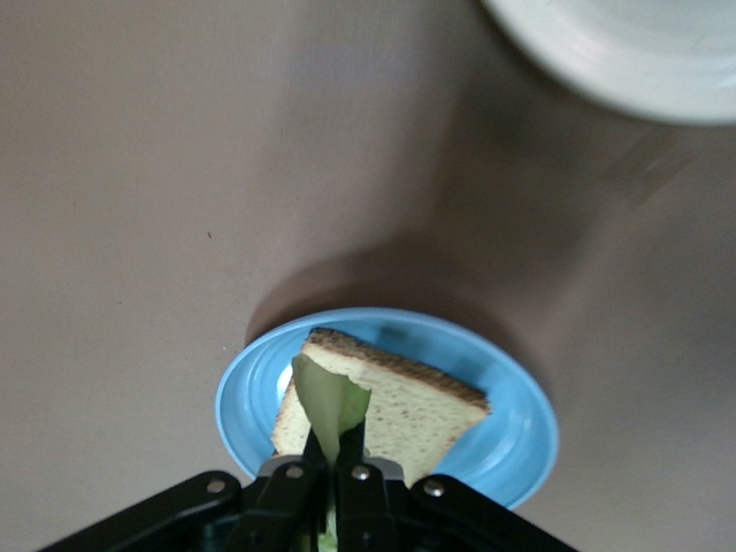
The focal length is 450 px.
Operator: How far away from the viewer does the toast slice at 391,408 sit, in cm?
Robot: Roughly 24.8 centimetres.
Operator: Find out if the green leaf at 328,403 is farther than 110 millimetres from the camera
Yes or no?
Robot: yes
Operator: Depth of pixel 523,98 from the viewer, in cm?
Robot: Close to 17.0 centimetres.
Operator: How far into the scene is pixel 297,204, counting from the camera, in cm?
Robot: Roughly 21.1 centimetres.
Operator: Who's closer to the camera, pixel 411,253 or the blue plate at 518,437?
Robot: Should be pixel 411,253.
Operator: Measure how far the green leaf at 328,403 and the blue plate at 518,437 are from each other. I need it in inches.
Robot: About 6.2 inches, straight-line.
